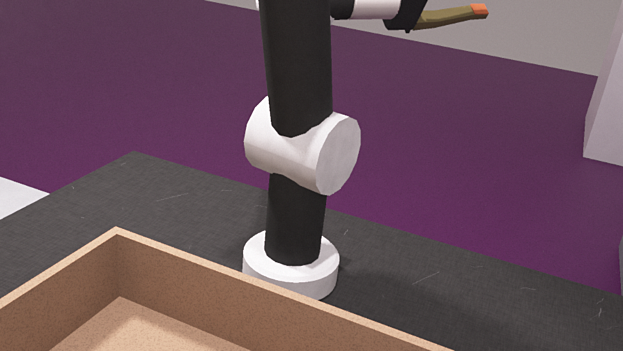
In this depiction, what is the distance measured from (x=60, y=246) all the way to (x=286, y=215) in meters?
0.27

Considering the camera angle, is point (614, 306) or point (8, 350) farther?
point (614, 306)

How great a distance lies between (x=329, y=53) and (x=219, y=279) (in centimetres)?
21.9

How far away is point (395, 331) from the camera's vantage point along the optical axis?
1.593ft

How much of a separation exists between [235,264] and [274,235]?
0.09 m

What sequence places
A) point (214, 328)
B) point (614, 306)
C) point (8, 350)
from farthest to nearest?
1. point (614, 306)
2. point (214, 328)
3. point (8, 350)

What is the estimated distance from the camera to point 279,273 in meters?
0.61

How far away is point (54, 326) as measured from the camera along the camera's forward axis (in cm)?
52.5

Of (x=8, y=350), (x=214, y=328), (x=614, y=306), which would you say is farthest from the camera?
(x=614, y=306)

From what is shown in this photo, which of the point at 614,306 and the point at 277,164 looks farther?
the point at 614,306

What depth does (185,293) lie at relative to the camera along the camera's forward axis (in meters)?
0.56

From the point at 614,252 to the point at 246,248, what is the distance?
1.77m

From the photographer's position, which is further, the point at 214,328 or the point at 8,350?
the point at 214,328

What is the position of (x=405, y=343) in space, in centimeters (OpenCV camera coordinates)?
(7.3, 13.1, 47.7)

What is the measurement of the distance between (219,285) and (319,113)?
0.17 meters

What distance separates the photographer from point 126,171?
0.85 metres

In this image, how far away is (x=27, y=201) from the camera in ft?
4.75

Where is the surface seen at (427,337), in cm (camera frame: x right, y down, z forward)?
(11.4, 15.8, 59.8)

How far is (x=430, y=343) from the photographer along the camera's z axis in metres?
0.48

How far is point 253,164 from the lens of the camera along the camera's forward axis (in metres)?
0.60

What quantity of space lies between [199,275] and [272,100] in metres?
0.17

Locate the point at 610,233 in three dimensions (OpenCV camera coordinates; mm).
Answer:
(1053, 205, 2157)

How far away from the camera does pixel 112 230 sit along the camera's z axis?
0.57 metres
